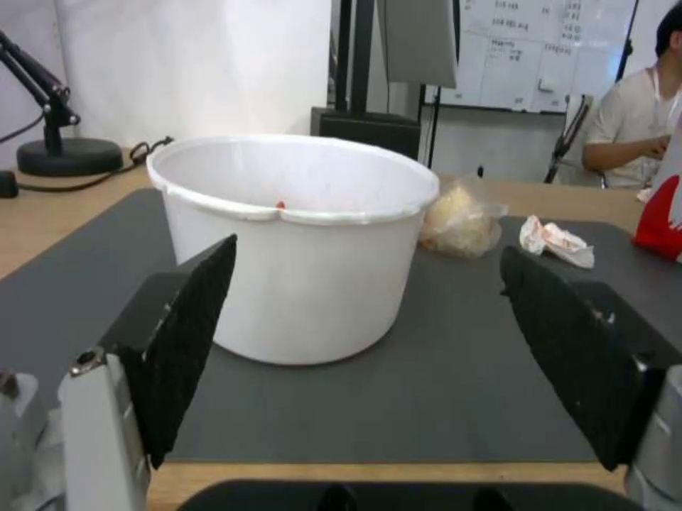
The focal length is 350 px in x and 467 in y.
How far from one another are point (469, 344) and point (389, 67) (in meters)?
1.893

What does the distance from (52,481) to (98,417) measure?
0.059 feet

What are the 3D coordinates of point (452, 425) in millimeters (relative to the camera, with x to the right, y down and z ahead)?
(70, 80, 216)

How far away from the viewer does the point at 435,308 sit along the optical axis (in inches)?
12.65

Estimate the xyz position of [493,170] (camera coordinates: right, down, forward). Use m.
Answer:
(1.343, -0.566, 3.021)

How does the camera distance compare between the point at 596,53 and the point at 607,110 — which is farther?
the point at 596,53

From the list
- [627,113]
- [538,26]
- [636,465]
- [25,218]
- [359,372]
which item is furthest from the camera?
[538,26]

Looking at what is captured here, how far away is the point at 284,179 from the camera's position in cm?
37.7

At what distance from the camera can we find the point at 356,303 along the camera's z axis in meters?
0.229

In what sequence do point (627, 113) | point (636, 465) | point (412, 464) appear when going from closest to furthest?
point (636, 465)
point (412, 464)
point (627, 113)

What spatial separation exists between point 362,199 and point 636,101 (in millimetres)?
2080

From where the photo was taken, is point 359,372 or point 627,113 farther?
point 627,113

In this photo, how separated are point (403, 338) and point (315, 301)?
0.320ft

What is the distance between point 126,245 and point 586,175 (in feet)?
7.293

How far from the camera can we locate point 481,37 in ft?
8.646

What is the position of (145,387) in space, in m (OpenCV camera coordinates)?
(-0.044, 0.022, 0.077)

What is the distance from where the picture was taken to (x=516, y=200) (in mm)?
665

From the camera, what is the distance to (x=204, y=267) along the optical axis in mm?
104

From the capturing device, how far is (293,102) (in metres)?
0.773

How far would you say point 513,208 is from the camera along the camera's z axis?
61.9 cm

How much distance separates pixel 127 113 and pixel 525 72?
114.26 inches

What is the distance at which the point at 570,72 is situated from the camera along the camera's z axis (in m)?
2.764

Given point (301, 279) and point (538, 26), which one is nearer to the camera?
point (301, 279)
